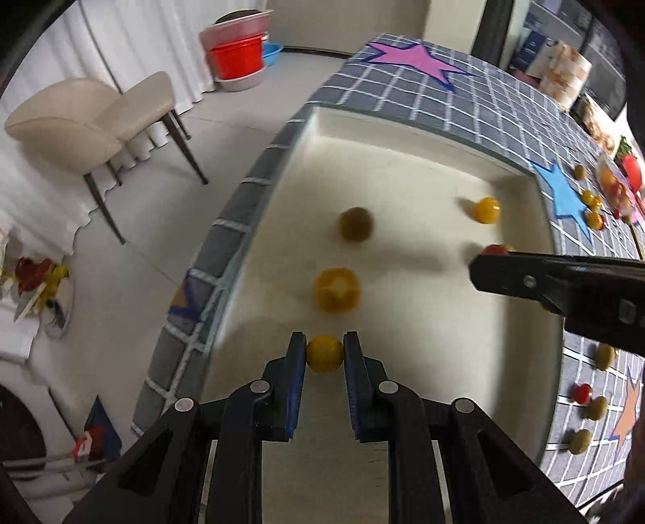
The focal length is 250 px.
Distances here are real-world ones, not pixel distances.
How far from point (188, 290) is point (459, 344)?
185 millimetres

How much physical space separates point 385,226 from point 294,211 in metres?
0.064

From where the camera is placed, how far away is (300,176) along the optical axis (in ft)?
0.590

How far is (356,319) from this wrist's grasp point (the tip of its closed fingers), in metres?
0.024

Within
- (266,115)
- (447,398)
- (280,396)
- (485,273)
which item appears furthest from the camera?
(266,115)

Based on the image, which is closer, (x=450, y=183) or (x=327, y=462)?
(x=327, y=462)

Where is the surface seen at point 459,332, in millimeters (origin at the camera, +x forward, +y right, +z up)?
(140, 86, -36)

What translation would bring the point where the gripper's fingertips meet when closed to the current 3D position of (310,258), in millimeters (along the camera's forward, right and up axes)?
(26, -9, 45)

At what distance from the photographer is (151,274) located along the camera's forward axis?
75.5 cm

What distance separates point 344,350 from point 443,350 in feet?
0.233

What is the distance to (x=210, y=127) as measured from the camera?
1021 mm

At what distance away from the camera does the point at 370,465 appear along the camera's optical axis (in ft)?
0.367

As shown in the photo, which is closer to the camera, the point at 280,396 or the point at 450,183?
the point at 280,396

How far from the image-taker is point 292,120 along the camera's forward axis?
21.5 centimetres

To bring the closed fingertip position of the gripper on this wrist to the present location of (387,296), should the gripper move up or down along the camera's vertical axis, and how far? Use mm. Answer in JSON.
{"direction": "up", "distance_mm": 22}

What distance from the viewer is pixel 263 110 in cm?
105.4

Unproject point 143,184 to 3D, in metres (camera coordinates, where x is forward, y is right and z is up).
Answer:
(0.911, -0.880, 0.444)

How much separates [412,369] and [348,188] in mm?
132

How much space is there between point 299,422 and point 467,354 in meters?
0.111

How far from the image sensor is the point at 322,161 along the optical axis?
18.8 cm

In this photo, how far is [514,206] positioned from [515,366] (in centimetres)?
14.5

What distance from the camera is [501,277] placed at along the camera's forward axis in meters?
0.094

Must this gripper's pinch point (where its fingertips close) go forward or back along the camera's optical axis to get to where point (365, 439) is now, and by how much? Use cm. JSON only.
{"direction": "back", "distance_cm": 6.4}

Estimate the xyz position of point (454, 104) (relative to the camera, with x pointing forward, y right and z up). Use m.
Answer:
(0.236, 0.171, 0.225)

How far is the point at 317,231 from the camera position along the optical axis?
164mm

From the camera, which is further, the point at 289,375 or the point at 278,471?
the point at 278,471

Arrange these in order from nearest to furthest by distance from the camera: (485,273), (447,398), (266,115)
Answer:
(485,273)
(447,398)
(266,115)
